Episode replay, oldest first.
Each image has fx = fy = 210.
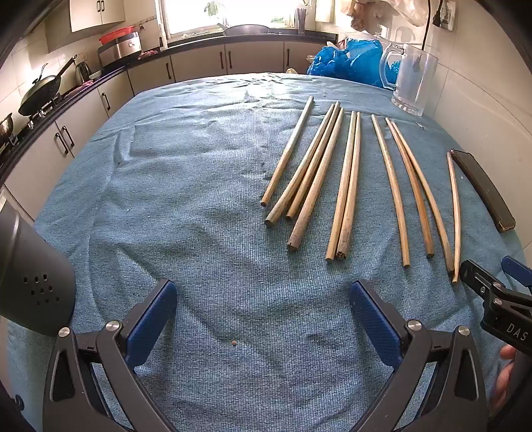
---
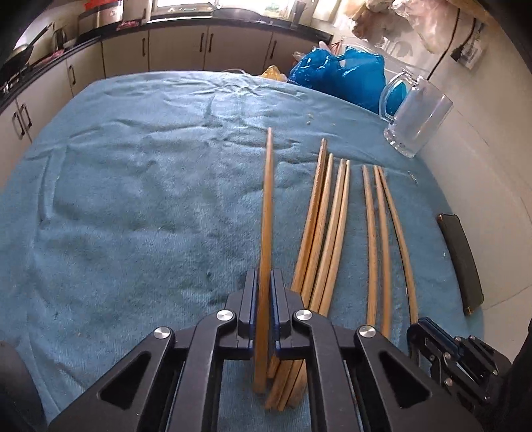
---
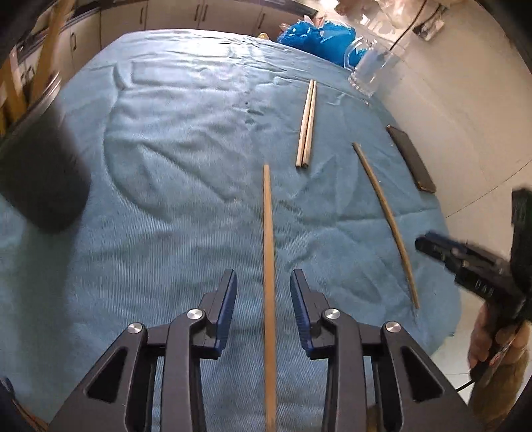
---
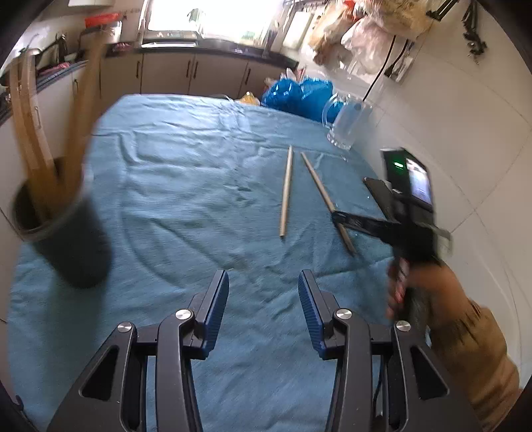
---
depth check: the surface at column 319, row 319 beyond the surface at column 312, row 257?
no
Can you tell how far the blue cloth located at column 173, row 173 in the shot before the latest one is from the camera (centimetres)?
approx. 15.6 cm
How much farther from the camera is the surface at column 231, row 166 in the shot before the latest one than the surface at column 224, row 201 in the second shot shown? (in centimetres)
2.5 cm
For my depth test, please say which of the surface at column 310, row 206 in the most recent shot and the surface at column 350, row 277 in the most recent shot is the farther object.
the surface at column 310, row 206 in the most recent shot
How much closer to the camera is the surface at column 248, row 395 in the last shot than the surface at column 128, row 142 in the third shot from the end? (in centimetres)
3.3 cm
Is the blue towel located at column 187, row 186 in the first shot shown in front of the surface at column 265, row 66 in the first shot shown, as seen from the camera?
yes
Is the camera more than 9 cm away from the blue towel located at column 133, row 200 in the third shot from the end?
yes
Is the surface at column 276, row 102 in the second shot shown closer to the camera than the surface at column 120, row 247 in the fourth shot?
no
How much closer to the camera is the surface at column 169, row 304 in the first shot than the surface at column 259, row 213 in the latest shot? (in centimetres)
17.3 cm
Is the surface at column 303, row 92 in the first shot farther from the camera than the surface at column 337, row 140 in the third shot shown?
yes
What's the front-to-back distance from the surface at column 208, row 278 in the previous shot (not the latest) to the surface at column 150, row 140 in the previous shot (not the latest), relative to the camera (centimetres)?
approx. 2.6 cm
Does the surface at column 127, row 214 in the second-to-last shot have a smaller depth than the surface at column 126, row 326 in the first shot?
no
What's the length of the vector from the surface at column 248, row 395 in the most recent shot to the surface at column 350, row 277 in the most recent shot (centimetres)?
approx. 19.0 cm
